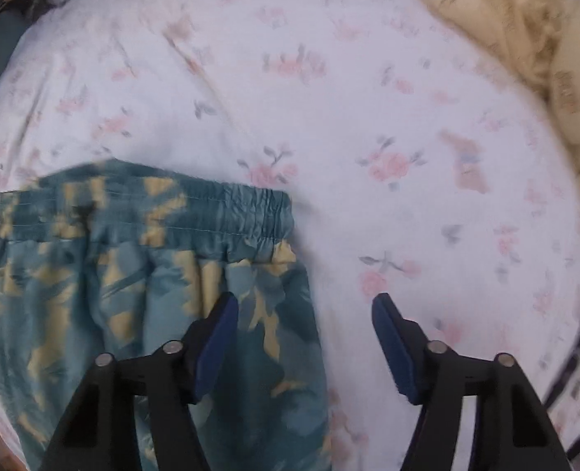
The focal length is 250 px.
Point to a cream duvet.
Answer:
[550, 50]

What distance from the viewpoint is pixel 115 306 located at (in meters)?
0.117

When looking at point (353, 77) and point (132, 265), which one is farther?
point (353, 77)

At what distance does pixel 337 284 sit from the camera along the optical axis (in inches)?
6.04

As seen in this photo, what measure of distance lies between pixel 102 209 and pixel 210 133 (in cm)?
9.3

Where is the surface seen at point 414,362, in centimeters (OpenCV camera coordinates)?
(3.9, 4.1, 6.7)

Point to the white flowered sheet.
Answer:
(385,133)

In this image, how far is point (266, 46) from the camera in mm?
189

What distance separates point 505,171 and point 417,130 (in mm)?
114

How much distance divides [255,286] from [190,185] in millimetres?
68

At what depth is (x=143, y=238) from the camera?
0.130 meters

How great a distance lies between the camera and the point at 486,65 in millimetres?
229

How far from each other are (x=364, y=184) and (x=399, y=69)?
0.146m

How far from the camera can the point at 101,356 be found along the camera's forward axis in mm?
62

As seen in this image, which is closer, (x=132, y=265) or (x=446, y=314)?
(x=132, y=265)

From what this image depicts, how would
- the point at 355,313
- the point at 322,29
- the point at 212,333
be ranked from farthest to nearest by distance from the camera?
the point at 322,29 > the point at 355,313 > the point at 212,333

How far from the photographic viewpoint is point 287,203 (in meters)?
0.142

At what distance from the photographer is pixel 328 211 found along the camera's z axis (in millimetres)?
162

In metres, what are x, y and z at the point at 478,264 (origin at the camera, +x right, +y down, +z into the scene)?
(0.149, 0.024, 0.160)
